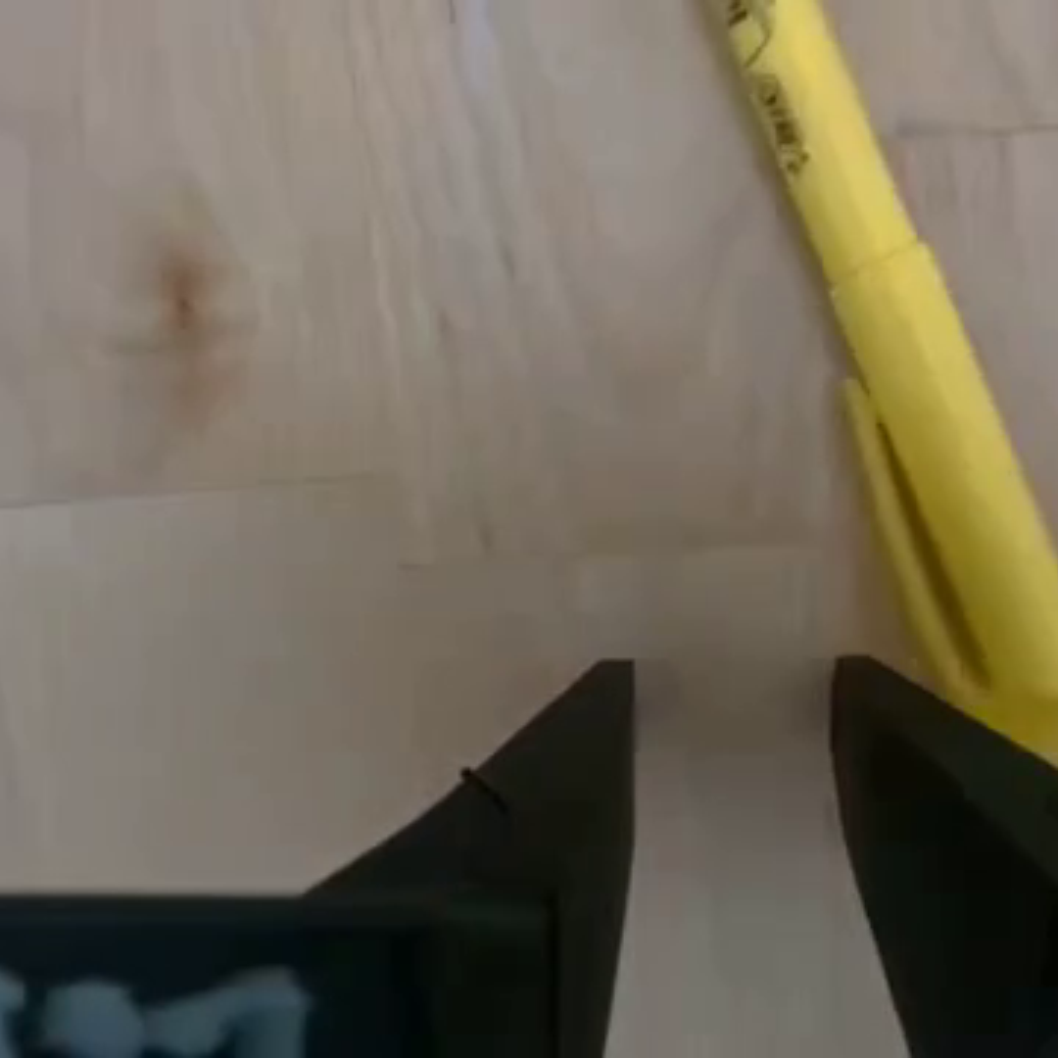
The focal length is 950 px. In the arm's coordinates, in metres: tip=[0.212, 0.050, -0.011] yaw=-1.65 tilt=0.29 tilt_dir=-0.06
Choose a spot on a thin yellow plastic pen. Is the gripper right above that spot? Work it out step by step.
Thin yellow plastic pen: at (906, 412)
Where the gripper would land: (731, 692)
Offset right in the image: about 0.019 m
Offset up in the image: about 0.032 m
Image right, in the arm's axes = (cos(yaw), sin(yaw)) = (cos(-1.65), sin(-1.65)) = (-0.079, -0.997)
Image up, in the arm's axes = (-sin(yaw), cos(yaw)) = (0.997, -0.079)
Move = offset right * image right + offset up * image up = 0.019 * (-0.079, -0.997) + 0.032 * (0.997, -0.079) = (0.030, -0.021) m
Target = tip + move = (0.212, 0.050) + (0.030, -0.021) = (0.242, 0.029) m
Distance to move = sqrt(0.030^2 + (-0.021)^2) = 0.037 m
Lined up (within 0.02 m)? 0.037 >= 0.02, so no
